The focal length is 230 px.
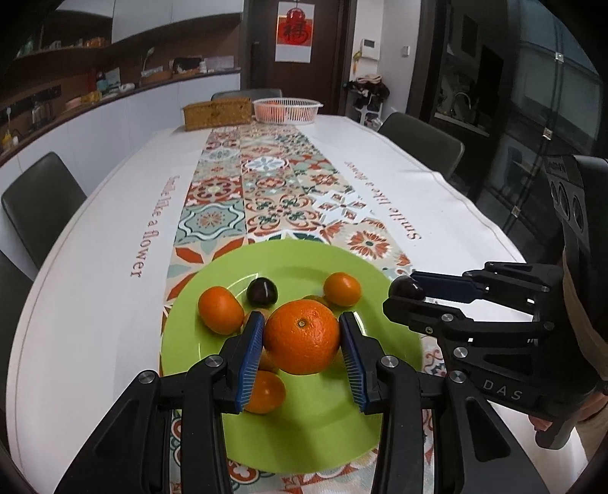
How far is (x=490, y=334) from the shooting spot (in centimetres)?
7.8

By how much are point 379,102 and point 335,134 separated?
1444 millimetres

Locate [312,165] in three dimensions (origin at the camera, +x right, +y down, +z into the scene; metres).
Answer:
(0.022, -0.193, 0.459)

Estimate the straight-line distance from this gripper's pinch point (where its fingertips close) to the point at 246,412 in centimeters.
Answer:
8.6

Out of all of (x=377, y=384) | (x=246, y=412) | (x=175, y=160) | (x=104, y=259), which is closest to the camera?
(x=377, y=384)

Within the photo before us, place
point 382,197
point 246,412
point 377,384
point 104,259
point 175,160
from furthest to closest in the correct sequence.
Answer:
point 175,160 > point 382,197 > point 104,259 > point 246,412 > point 377,384

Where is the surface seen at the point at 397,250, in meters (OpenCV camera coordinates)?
(0.125, -0.010, 0.287)

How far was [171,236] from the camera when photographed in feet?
0.914

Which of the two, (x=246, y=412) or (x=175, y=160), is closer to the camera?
(x=246, y=412)

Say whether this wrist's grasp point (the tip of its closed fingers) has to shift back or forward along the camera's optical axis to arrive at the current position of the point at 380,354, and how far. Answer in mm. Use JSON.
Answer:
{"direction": "back", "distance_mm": 49}

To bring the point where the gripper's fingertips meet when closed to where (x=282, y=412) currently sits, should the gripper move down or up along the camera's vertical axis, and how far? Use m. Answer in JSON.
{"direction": "down", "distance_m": 0.078}

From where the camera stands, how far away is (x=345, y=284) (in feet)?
0.659

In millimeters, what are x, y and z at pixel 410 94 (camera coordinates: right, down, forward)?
(836, -1255, 1318)

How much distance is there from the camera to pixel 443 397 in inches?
2.32

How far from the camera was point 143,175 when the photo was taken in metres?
0.423

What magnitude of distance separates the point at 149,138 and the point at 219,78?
0.981 m

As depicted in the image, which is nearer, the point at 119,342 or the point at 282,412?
the point at 282,412

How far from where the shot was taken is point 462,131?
1.610 meters

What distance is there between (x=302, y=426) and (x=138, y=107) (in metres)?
1.990

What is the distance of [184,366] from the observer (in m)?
0.150

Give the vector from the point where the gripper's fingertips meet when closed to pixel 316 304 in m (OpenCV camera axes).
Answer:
(0.008, -0.012, -0.019)

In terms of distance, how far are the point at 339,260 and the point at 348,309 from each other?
0.053 meters

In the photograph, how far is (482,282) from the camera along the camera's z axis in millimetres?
123

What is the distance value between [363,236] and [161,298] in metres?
0.254

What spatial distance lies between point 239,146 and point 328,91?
1.920 metres

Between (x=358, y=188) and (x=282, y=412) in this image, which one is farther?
(x=358, y=188)

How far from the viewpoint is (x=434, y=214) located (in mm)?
365
